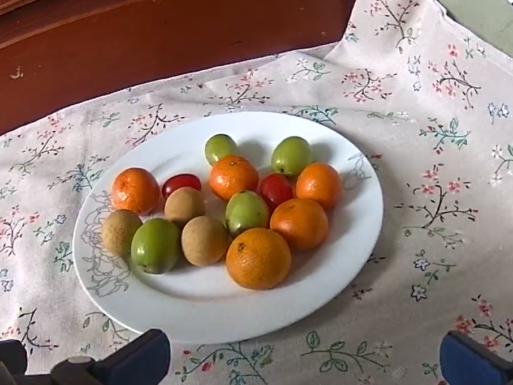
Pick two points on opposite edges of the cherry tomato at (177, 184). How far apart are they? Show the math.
True size ≈ 2.6 cm
Edges: (162, 188), (199, 180)
Size in pixels = sqrt((199 - 162)^2 + (188 - 180)^2) = 38 px
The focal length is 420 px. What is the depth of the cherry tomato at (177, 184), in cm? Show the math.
Depth = focal length * true size / size in pixels = 420 * 2.6 / 38 = 28.7 cm
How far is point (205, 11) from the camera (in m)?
0.353
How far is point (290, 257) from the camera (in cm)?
22.5
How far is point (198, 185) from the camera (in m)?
0.279
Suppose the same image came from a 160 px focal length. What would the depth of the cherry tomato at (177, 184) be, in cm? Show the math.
Depth = focal length * true size / size in pixels = 160 * 2.6 / 38 = 10.9 cm
